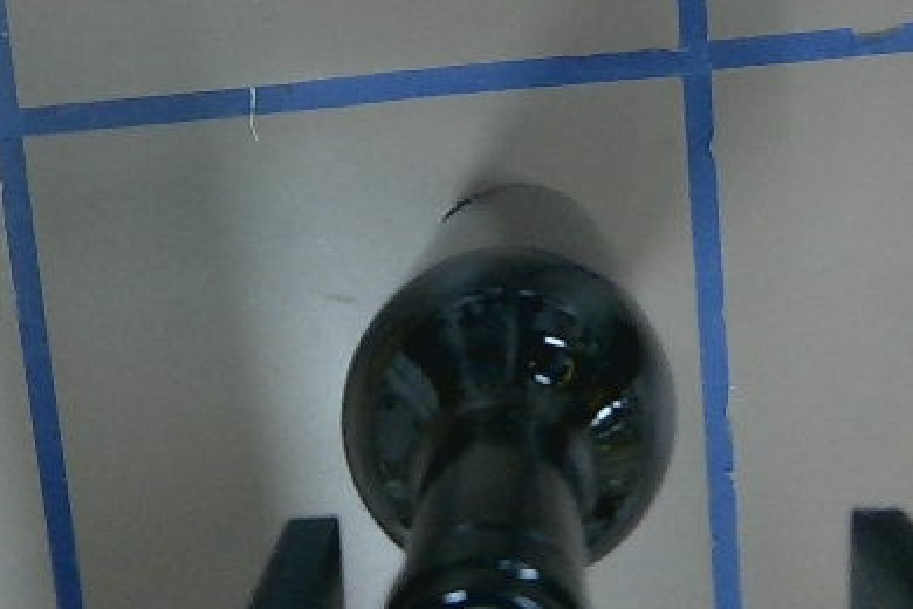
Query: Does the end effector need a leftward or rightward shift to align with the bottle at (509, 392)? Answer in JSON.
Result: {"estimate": "left"}
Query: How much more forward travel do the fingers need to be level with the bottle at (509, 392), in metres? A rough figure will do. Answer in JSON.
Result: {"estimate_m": 0.04}
